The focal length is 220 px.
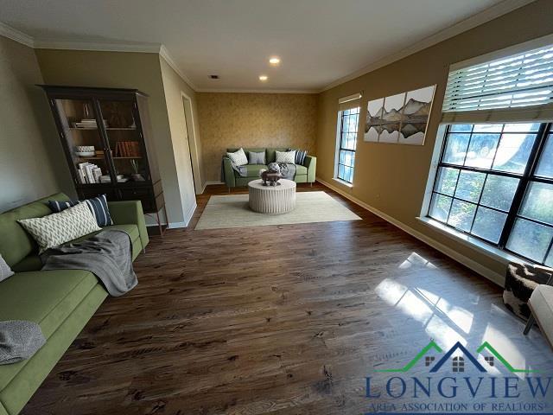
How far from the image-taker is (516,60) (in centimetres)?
184

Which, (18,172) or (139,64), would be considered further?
(139,64)

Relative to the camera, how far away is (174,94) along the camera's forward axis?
3434 millimetres

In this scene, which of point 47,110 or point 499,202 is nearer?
point 499,202

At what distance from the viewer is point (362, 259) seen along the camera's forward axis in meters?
2.48

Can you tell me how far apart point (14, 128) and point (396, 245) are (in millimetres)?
4504

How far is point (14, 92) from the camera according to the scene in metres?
2.29

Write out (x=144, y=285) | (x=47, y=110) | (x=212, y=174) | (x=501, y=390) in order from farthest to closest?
(x=212, y=174) → (x=47, y=110) → (x=144, y=285) → (x=501, y=390)

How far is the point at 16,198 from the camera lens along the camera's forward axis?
2.24 metres

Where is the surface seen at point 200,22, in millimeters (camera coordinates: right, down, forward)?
(-753, -1836, 2154)

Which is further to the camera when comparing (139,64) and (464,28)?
(139,64)

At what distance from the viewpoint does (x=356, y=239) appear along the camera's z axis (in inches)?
116

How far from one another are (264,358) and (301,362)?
236 millimetres

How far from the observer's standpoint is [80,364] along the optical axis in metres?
1.39

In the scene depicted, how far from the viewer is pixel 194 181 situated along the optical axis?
5176 mm

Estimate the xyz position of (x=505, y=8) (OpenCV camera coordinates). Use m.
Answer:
(1.94, -1.69, 1.83)

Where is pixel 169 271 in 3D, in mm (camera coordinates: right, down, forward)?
(-1137, 686, 2307)

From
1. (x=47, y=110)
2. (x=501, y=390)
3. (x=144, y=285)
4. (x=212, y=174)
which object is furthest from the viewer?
(x=212, y=174)

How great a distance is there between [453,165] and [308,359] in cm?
263

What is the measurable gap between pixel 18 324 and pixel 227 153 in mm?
4866

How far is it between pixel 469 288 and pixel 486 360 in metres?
0.81

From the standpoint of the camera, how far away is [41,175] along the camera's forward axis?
2.56 metres

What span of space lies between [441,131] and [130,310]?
3705mm
